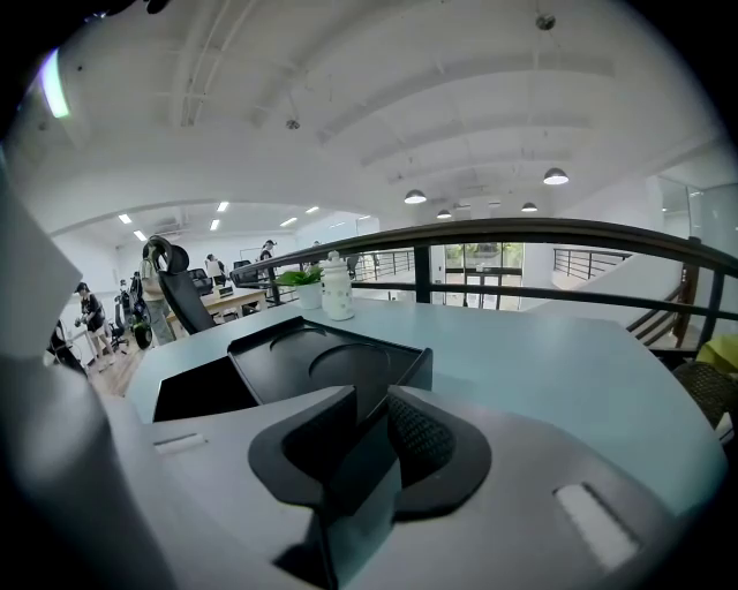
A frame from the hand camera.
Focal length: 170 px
[request] Which of the surface at 232,160 and the surface at 487,163 is at the greater distance from the camera?
[reply] surface at 487,163
[request] Let me know the depth of the surface at 507,266. (Unit: m) Number only.
[reply] 5.30
[request] Find the distance between the surface at 465,203 and the camera. (Unit: m) Number only.
[reply] 5.00
